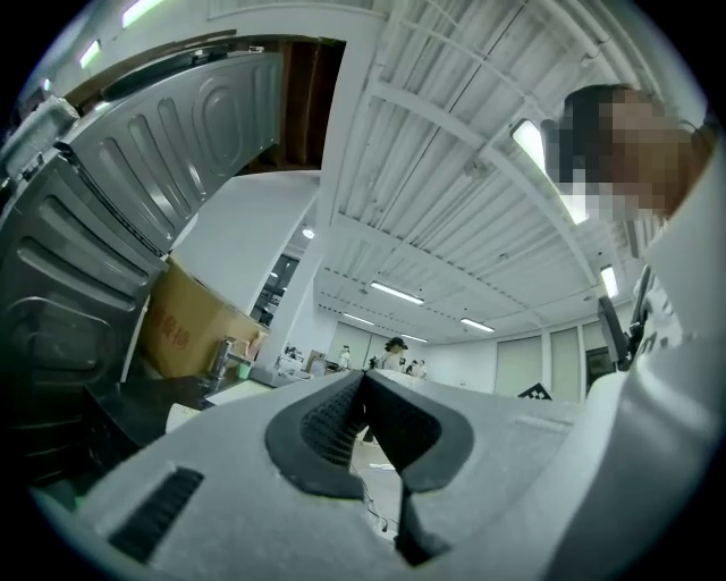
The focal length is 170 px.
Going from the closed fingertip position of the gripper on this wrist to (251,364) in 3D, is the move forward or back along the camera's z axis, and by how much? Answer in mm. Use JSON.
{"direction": "forward", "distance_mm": 436}

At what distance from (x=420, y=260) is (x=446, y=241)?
0.489 m

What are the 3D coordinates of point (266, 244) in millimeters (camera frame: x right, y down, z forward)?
(-840, -345, 1350)

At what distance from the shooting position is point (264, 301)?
4934 mm

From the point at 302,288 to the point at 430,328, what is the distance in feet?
15.983

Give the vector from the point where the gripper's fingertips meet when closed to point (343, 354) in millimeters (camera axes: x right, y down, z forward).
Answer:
(-682, 2360, 5464)

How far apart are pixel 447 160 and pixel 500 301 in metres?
3.005

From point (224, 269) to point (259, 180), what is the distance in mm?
1095

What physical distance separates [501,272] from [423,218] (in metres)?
1.762

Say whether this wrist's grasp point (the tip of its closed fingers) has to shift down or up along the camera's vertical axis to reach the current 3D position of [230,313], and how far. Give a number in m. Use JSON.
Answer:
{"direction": "down", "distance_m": 0.072}

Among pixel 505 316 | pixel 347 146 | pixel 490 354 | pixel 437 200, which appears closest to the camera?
pixel 347 146

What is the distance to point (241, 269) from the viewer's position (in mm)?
1212

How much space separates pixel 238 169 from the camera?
0.582 metres

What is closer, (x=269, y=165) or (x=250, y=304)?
(x=250, y=304)

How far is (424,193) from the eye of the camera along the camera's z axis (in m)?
1.778

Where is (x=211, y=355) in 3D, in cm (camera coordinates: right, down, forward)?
(-61.9, 29.4, 53.4)

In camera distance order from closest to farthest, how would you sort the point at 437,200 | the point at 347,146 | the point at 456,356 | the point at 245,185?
1. the point at 347,146
2. the point at 245,185
3. the point at 437,200
4. the point at 456,356

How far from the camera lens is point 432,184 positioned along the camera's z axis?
5.402ft

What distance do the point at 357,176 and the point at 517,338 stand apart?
19.261ft

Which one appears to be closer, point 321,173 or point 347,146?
point 347,146

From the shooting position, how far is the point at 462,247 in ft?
7.645

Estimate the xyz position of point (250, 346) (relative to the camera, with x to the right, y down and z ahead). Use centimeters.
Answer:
(-61.8, 34.3, 80.8)

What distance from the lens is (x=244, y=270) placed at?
3.996 ft

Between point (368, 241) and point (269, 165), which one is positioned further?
point (368, 241)

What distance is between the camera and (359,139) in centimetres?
134.2

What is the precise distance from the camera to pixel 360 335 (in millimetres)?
6024

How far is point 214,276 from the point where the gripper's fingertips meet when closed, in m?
1.564
